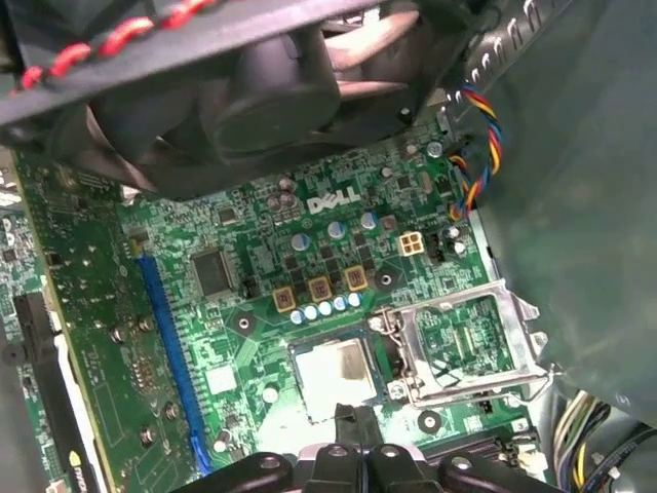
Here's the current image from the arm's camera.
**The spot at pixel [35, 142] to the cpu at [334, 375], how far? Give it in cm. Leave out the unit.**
16.1

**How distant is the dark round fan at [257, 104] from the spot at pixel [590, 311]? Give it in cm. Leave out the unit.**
13.1

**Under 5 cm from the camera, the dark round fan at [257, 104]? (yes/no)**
no

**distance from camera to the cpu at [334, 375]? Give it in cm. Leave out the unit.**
20.0

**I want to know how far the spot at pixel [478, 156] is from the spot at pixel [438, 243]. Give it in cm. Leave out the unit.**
4.6

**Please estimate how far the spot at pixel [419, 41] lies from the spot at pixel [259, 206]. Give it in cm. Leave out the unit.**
11.9

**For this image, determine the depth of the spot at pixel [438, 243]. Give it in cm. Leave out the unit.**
19.9

